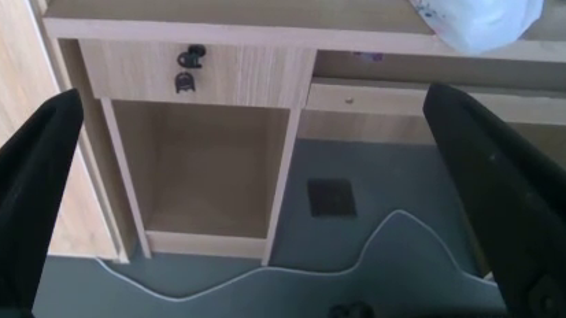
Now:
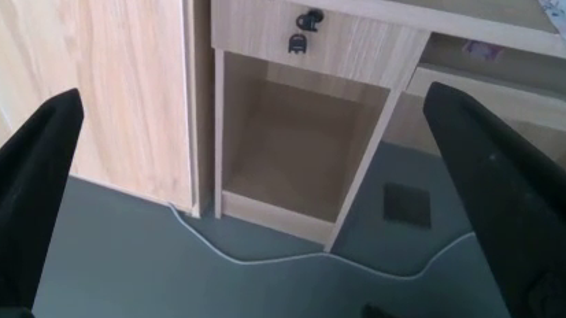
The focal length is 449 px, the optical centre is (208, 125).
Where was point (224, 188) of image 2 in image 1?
[146, 229]
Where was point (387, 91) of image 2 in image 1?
[287, 110]
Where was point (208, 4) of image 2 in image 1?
[80, 56]
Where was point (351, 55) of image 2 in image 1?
[243, 83]
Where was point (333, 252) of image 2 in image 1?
[271, 264]
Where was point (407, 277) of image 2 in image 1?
[345, 271]
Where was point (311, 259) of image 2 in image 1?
[252, 277]
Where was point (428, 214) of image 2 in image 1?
[352, 202]
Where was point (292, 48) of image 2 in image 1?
[180, 88]
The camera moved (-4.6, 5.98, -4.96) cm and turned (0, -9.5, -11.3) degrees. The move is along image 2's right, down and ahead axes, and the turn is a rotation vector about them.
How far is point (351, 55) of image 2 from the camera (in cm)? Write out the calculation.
Same point in image 1: (243, 83)
Lens distortion: small
Without the rotation = (243, 83) rotated by (0, 9.5, 11.3) degrees = (327, 97)
Disparity in y = 97 - 55 = 42 px
Pixels from centre = 97 - 125 = -28 px
Depth = (focal length × move down - pixels from centre × move ahead) / disparity = (449 × 5.98 - (-28) × (-4.96)) / 42 = (2685.02 - 138.88) / 42 = 2546.14 / 42 = 60.6 cm
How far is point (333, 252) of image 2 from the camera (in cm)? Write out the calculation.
Same point in image 1: (271, 264)
Lens distortion: small
Without the rotation = (271, 264) rotated by (0, 9.5, 11.3) degrees = (319, 286)
Disparity in y = 286 - 252 = 34 px
Pixels from centre = 286 - 125 = 161 px
Depth = (focal length × move down - pixels from centre × move ahead) / disparity = (449 × 5.98 - 161 × (-4.96)) / 34 = (2685.02 - (-798.56)) / 34 = 3483.58 / 34 = 102.5 cm
